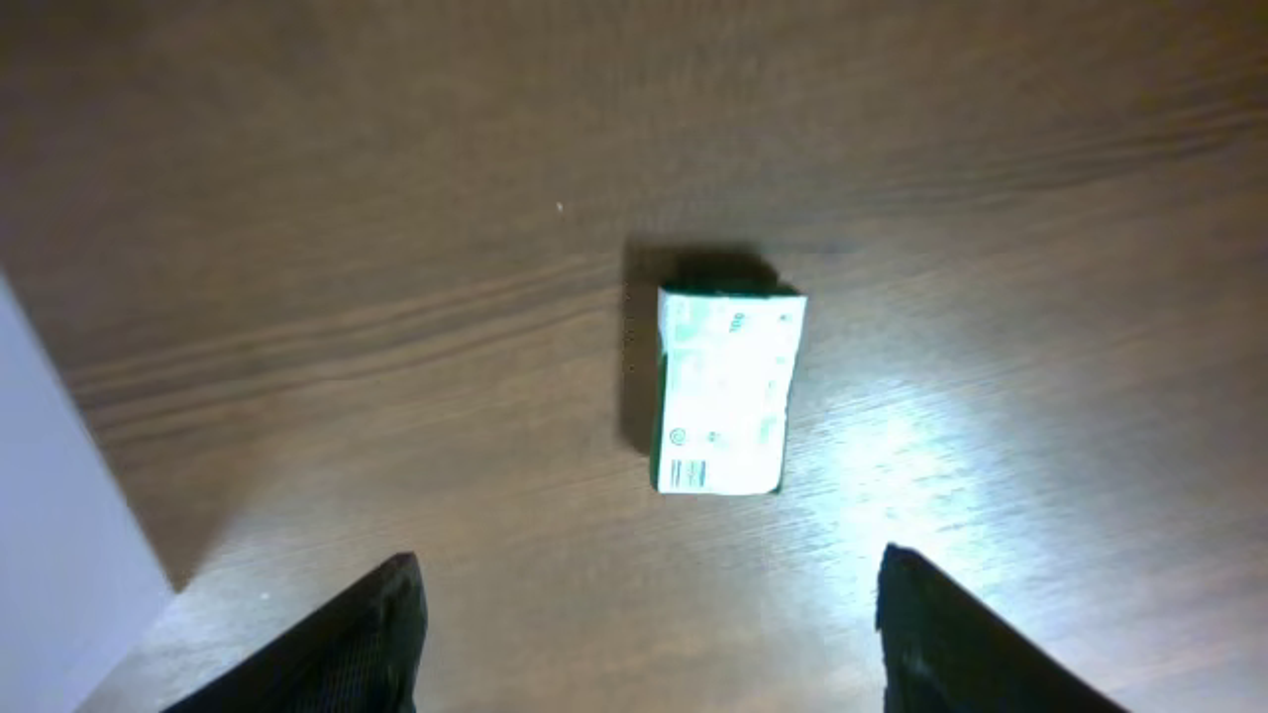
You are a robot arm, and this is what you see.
9.6 cm of clearance, enough for the packet?
Answer:
yep
how long is the packet
Answer:
8.5 cm.
The packet is how far from the camera?
Answer:
I'd estimate 25.9 cm.
